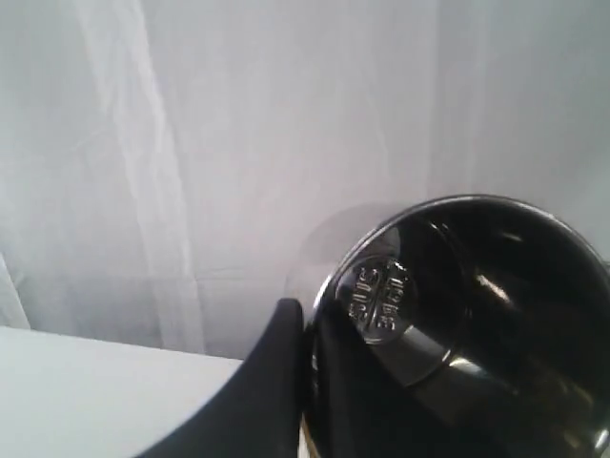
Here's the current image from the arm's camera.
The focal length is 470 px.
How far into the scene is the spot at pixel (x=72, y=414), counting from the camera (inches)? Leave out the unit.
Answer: 19.5
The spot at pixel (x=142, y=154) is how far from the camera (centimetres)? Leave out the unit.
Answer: 49.2
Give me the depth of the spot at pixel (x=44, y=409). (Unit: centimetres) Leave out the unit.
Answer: 49.7
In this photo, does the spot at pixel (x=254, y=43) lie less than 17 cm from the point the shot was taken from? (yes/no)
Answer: no
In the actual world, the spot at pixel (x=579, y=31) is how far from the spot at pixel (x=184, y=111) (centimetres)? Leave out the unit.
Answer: 34.6
